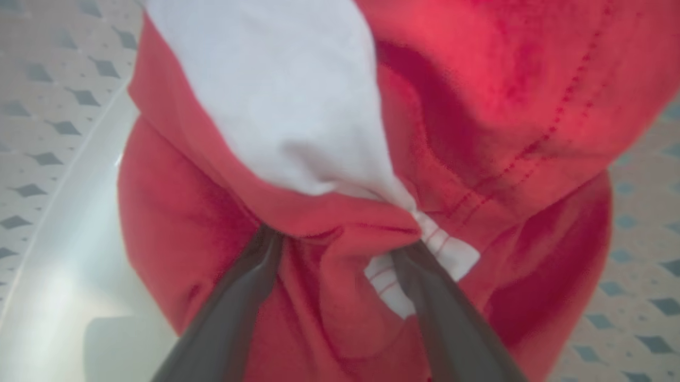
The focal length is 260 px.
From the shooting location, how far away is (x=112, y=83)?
0.395 ft

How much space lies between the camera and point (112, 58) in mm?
122

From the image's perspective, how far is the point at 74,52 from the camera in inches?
4.68

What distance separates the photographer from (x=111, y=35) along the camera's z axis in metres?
0.122

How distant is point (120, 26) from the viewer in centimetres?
12.3

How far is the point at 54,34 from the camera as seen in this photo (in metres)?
0.117

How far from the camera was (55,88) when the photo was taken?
0.116 metres
